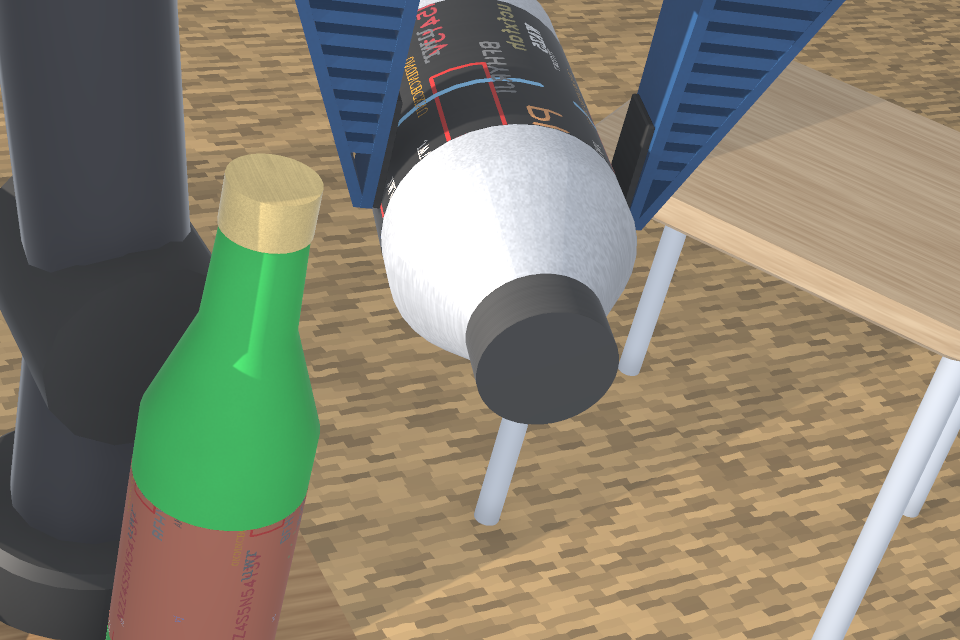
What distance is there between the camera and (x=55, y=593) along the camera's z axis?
64.1 cm

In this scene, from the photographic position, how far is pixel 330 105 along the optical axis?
367 mm

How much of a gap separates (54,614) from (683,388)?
157.4 centimetres

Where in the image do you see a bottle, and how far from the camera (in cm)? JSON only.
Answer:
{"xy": [227, 429], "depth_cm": 54.3}

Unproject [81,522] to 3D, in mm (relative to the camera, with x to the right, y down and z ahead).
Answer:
(-150, 76, 649)

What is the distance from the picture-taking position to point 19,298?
23.53 inches

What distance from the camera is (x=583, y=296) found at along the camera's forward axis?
13.88 inches

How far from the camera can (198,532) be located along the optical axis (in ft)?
1.838

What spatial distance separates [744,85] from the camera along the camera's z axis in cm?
38.1

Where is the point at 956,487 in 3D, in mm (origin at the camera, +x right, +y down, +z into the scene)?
(587, 206, 2121)

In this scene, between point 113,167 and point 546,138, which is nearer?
point 546,138

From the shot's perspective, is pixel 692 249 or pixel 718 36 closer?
pixel 718 36

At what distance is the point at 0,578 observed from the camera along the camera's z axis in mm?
644

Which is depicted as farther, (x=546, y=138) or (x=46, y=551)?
(x=46, y=551)

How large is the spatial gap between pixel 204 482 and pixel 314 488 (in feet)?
4.298

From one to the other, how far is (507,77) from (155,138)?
0.205 meters

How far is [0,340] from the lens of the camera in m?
1.936

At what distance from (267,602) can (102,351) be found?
0.338 ft
